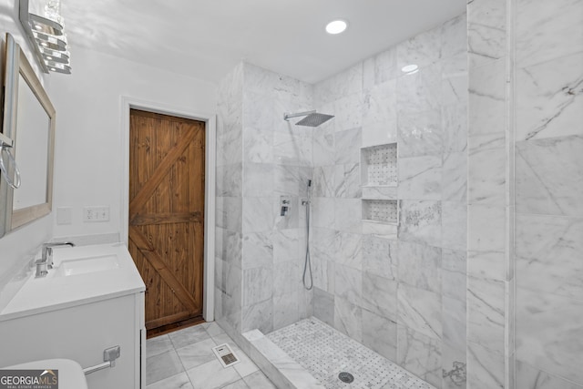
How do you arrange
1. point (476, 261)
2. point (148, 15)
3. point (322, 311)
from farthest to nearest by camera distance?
1. point (322, 311)
2. point (148, 15)
3. point (476, 261)

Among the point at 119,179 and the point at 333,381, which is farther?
the point at 119,179

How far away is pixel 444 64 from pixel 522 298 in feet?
4.70

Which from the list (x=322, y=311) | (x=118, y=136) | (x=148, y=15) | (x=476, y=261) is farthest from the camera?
(x=322, y=311)

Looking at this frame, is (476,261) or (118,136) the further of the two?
(118,136)

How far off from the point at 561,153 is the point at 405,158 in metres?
0.94

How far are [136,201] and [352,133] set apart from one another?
2004 mm

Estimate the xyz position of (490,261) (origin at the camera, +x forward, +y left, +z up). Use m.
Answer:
(1.13, -0.84, -0.28)

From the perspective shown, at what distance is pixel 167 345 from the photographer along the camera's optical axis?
2281mm

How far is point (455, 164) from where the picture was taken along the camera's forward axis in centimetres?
168

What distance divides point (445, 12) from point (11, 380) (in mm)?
2536

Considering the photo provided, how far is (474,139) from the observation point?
117 centimetres

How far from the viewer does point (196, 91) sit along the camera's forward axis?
8.57 feet

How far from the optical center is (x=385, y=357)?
208 centimetres

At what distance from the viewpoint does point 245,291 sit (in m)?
2.29

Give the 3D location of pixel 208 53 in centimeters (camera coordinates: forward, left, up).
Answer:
(218, 68, 115)

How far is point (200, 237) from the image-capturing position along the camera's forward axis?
8.99 feet

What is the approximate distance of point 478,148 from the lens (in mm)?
1161

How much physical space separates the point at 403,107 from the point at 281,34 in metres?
1.03

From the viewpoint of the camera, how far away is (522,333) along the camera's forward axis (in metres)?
1.11

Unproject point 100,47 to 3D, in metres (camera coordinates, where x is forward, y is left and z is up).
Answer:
(2.09, 1.49, 1.14)

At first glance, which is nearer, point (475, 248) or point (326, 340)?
point (475, 248)

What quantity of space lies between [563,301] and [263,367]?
1.81 metres
